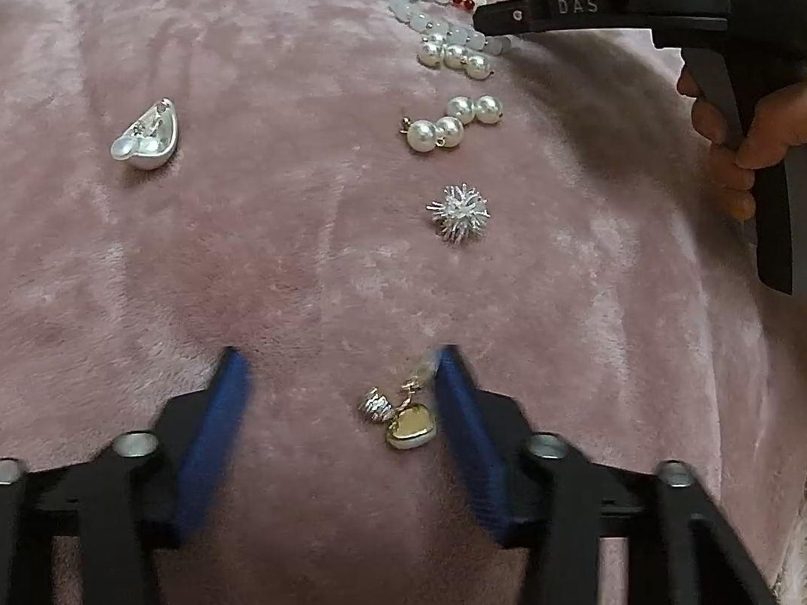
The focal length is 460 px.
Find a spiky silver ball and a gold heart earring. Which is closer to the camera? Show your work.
Spiky silver ball: at (457, 213), depth ~ 14.7 cm
Gold heart earring: at (410, 429), depth ~ 10.8 cm
Compare the depths: 10.8 < 14.7
Closer to the camera: gold heart earring
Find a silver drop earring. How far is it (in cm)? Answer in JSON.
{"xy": [148, 138], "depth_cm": 14.3}
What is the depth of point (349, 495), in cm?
9.9
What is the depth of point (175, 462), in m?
0.074
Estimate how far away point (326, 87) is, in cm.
17.2
